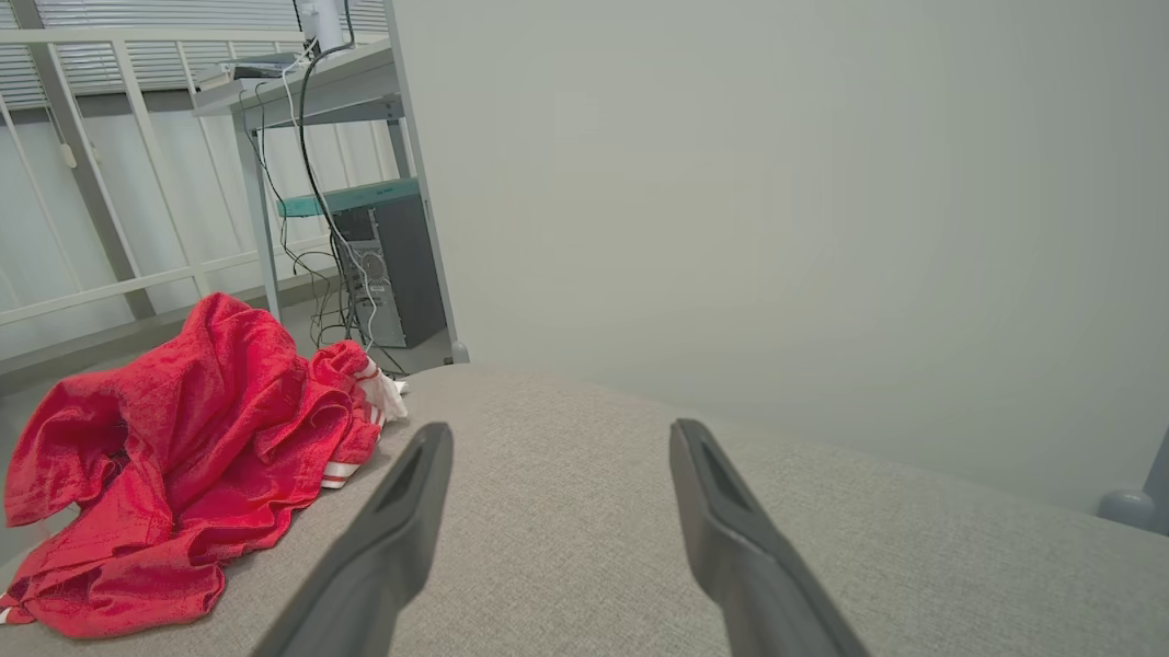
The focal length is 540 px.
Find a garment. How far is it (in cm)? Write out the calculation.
Pixel: (191, 442)
Edge pixels: (69, 378), (238, 556)
Size in pixels = √((238 - 69)² + (556 - 378)²) = 245 px
Physical size ≈ 14.7 cm
Distance = focal length × physical size / size in pixels = 540 × 14.7 / 245 = 32.4 cm
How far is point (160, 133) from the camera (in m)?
1.922
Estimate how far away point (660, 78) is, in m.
0.615
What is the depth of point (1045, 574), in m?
0.251
